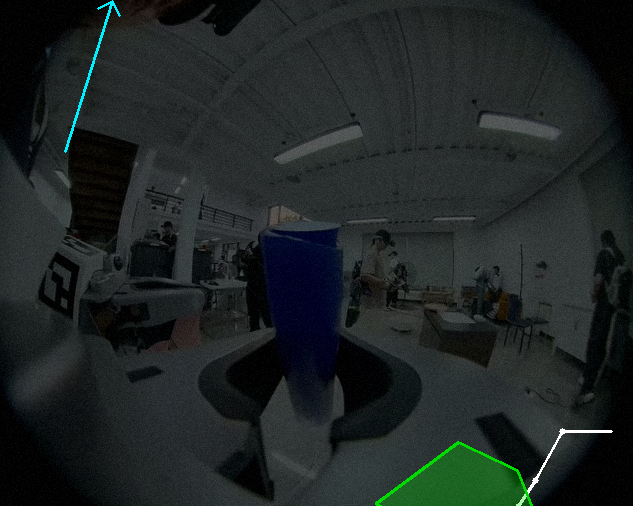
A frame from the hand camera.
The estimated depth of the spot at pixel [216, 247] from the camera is 9.59 m.
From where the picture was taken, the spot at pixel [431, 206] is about 3.05 m away.
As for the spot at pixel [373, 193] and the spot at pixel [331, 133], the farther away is the spot at pixel [373, 193].
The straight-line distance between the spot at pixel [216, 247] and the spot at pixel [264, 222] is 4.87 m.
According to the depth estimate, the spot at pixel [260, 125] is 1.50 m from the camera.
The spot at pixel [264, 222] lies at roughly 7.72 m from the camera.
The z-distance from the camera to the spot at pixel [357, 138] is 1.69 m.
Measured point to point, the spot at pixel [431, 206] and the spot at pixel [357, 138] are 2.72 m apart.
